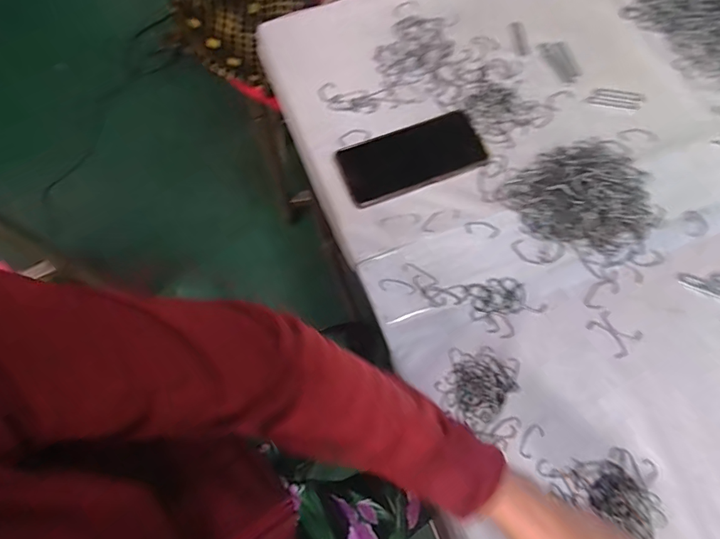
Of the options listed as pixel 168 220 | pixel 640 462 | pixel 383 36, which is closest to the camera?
pixel 640 462

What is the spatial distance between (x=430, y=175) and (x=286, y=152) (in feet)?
2.857

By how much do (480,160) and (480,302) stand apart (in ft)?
0.562

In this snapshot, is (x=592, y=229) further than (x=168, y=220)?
No

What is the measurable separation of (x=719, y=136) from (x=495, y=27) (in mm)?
300

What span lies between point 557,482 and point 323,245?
88.6 centimetres

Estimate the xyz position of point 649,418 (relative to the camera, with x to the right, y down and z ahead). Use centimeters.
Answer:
(27.4, 14.1, 44.2)

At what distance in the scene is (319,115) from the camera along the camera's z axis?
1.872 ft

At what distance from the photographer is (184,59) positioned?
1629 millimetres

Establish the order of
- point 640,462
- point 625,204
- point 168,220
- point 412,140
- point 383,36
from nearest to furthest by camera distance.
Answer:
point 640,462 < point 625,204 < point 412,140 < point 383,36 < point 168,220

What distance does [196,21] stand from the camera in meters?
0.671

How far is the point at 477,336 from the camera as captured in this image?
0.470 m

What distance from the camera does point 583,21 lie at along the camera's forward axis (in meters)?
0.612

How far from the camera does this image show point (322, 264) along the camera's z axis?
1.185 meters

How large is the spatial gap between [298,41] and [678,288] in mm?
538

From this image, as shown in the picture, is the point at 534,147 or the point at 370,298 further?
the point at 534,147

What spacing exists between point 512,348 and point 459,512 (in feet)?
0.641

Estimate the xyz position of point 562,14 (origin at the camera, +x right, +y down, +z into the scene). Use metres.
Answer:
(0.269, -0.340, 0.620)

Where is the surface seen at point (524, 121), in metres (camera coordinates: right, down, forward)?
(0.197, -0.178, 0.561)

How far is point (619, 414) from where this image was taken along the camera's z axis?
1.450ft

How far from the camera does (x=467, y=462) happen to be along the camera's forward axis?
0.312m

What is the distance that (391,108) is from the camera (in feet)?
1.862

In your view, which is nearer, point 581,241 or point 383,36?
point 581,241
